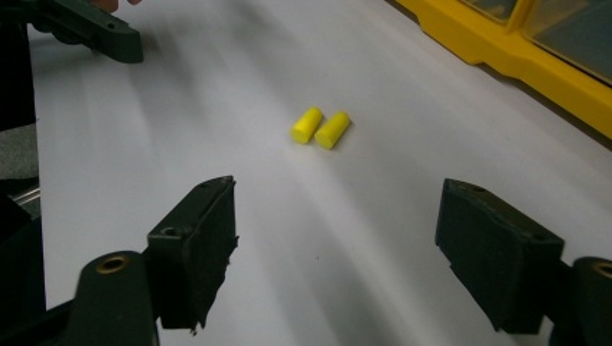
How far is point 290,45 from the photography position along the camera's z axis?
0.251 meters

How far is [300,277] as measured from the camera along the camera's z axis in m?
0.150

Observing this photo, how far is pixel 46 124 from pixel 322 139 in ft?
0.714

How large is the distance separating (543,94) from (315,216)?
0.146 metres

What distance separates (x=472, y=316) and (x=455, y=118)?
0.364 ft

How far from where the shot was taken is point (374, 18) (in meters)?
0.254

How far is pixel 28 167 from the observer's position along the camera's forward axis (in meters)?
1.073

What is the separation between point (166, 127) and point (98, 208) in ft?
0.222

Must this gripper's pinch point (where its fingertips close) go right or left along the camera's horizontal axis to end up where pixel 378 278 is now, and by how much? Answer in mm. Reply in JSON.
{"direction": "right", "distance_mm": 25}

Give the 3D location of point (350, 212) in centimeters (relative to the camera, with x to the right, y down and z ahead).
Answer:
(2.3, 2.1, 16.5)

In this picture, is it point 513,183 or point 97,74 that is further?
point 97,74

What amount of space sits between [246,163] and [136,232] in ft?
0.241

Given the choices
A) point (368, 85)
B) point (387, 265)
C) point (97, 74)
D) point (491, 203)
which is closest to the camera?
point (491, 203)

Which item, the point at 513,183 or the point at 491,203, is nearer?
the point at 491,203

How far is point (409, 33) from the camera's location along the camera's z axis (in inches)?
9.34

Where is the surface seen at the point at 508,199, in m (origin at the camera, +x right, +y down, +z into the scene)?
(0.102, 0.013, 0.156)

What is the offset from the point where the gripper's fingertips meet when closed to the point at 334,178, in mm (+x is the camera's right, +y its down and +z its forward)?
(7, -4, 66)

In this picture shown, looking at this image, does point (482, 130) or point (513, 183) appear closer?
point (513, 183)

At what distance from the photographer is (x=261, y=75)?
0.772 ft

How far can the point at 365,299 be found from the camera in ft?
0.461

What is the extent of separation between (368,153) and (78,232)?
17.6cm

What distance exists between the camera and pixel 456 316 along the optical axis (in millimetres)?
132

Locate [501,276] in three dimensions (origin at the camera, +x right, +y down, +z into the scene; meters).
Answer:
(0.046, 0.024, 0.073)

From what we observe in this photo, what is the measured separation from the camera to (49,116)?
0.806ft

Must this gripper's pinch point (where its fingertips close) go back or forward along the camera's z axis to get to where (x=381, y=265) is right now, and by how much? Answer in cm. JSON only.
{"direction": "forward", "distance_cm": 3.5}

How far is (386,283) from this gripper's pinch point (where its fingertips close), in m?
0.061

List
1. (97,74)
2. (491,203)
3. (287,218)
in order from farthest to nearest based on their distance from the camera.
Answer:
(97,74)
(287,218)
(491,203)
